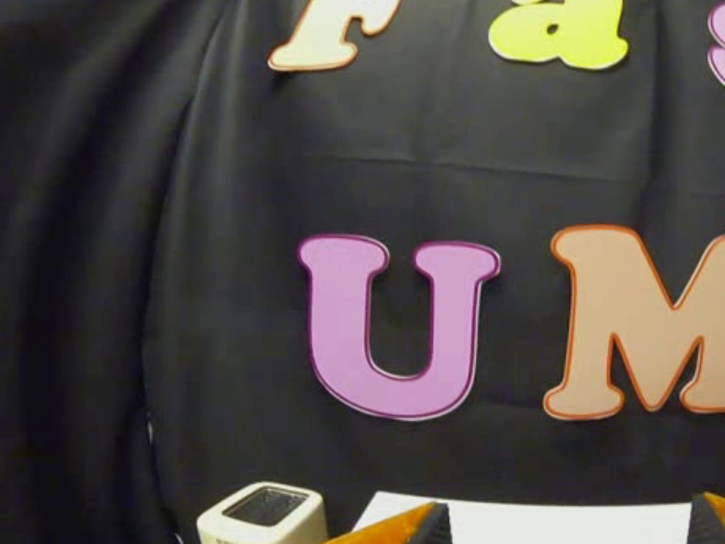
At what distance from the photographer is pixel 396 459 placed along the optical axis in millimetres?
667

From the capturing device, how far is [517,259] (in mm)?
643

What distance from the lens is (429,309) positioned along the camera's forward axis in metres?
0.68

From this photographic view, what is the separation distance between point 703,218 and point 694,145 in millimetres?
130

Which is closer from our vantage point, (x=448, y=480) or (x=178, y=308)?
(x=448, y=480)

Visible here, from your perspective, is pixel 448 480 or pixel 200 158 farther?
pixel 200 158

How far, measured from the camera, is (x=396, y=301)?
0.69 metres

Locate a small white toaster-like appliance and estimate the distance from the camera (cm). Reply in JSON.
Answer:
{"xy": [262, 524], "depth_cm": 54.9}

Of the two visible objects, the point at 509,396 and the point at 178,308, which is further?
the point at 178,308

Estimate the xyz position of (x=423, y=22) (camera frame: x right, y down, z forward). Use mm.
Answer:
(63, -465, 746)

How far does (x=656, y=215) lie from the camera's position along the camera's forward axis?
0.59 meters

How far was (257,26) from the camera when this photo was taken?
0.82 metres

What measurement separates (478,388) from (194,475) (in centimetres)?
48.5

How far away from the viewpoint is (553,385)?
61.3 centimetres

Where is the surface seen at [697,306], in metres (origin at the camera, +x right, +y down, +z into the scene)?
(0.432, 0.053, 0.549)

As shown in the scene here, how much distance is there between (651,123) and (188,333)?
78.0 centimetres

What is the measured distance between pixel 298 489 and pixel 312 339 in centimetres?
24.6

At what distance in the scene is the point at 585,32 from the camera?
2.241 feet
